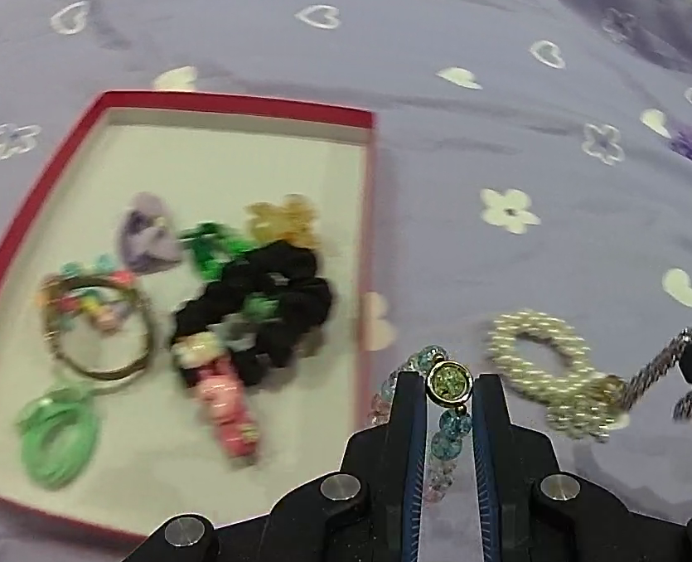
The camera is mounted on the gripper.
From the viewpoint of this photo, the red tray @ (155, 104) is 35.0 cm away.
Between point (451, 501) and the bed @ (551, 63), the one more in the foreground is point (451, 501).
Looking at point (404, 109) and point (636, 59), the one further back is point (636, 59).
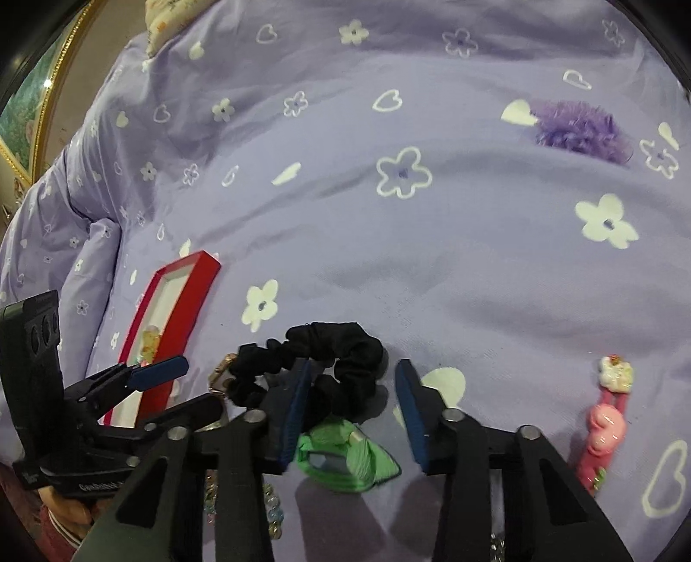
From the viewpoint of this photo, the black fabric scrunchie @ (328, 350) is 13.3 cm away.
Between point (421, 231) and point (521, 283), the one more in the foreground is point (521, 283).
Looking at point (468, 260) and point (343, 85), the one further back is point (343, 85).
